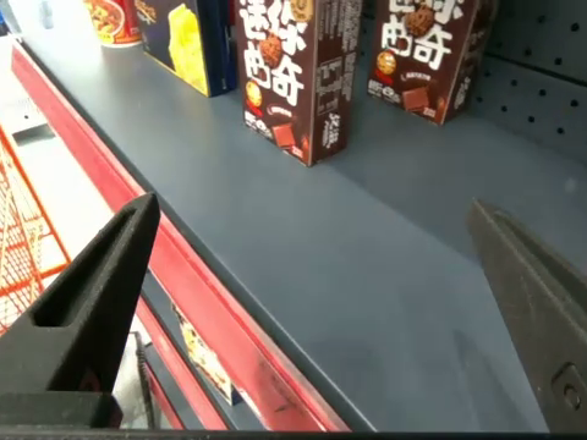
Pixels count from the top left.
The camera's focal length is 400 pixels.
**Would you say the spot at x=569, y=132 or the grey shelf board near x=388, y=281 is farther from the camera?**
spot at x=569, y=132

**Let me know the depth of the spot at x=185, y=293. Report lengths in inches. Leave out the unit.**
11.2

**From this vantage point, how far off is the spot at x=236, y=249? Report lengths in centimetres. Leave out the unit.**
28.7

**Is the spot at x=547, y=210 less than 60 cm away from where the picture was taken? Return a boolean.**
true

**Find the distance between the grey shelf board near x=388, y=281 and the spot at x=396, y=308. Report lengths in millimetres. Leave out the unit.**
21

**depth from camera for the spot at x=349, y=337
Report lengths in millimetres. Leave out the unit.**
239

